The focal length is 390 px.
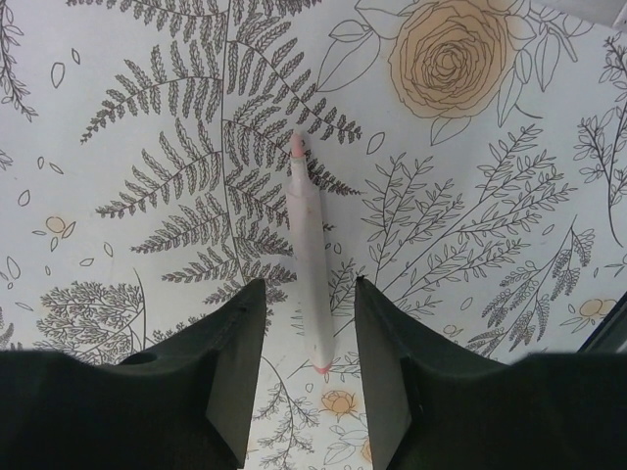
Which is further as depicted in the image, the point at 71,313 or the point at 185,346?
the point at 71,313

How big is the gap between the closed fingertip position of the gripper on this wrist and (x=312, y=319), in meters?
0.034

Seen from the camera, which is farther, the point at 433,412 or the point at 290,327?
the point at 290,327

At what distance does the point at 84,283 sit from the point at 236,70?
0.113 metres

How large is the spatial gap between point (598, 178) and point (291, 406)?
0.590 ft

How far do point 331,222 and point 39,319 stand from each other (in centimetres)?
14.2

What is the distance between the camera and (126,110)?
132mm

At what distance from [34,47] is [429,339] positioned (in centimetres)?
14.7

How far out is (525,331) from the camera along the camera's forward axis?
188mm

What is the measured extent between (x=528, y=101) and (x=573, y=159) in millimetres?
31

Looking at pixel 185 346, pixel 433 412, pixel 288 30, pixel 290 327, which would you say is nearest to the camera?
pixel 433 412

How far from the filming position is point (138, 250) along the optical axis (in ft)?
0.522

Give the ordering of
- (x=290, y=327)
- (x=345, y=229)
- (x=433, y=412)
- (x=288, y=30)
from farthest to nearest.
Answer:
(x=290, y=327) > (x=345, y=229) > (x=288, y=30) > (x=433, y=412)

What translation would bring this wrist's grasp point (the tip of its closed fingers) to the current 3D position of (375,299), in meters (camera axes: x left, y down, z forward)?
(-0.021, -0.001, -0.030)

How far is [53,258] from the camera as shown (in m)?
0.160

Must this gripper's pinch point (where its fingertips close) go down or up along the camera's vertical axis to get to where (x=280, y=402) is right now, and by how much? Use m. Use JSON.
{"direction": "down", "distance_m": 0.070}

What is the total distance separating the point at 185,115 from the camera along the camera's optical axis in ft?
0.437

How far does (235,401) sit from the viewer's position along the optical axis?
9.3cm

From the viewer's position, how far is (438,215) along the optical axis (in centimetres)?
15.5

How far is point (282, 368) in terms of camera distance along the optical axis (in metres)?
0.195

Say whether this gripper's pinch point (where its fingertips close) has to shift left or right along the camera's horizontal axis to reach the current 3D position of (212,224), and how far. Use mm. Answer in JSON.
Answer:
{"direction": "left", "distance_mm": 39}

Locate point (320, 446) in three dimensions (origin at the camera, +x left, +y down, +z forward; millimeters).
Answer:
(-4, 124, 229)

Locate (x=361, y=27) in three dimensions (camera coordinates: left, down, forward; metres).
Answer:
(-0.015, -0.067, 0.122)

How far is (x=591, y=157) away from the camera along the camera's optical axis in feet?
0.474

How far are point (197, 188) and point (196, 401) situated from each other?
0.098 meters

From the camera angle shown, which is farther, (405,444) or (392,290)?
(392,290)

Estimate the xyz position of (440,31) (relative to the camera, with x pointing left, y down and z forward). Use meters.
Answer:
(-0.041, -0.067, 0.123)
